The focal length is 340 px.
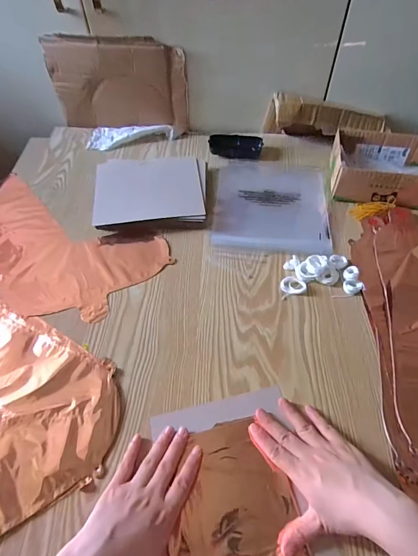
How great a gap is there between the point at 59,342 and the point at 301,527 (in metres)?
0.365

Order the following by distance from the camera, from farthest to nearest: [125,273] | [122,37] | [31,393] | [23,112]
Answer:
[23,112] → [122,37] → [125,273] → [31,393]

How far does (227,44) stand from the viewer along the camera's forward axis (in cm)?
68.7

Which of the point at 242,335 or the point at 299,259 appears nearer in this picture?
the point at 242,335

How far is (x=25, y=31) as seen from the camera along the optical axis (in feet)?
2.924

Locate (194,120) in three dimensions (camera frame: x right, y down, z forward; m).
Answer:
(-0.033, -0.363, 0.772)

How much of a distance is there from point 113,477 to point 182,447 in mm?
79

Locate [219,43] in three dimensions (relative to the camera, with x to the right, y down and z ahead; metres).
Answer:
(0.021, -0.478, 0.685)

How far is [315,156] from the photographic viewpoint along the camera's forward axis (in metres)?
0.704

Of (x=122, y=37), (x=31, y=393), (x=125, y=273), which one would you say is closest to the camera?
(x=31, y=393)

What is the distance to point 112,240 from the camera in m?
0.585

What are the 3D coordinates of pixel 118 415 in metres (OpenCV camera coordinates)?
(-0.109, 0.167, 0.408)

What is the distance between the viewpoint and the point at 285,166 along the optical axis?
69.1 cm

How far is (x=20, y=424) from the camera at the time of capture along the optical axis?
40.4 cm

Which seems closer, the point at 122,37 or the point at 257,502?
the point at 257,502

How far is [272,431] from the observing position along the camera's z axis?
386 mm

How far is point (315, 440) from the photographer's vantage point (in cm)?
37.4

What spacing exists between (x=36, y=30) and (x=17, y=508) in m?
1.085

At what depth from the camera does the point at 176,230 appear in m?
0.592

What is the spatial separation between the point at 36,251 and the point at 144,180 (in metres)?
0.232

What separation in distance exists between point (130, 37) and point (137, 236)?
39.3 cm

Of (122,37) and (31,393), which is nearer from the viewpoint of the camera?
(31,393)

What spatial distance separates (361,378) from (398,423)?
0.202ft
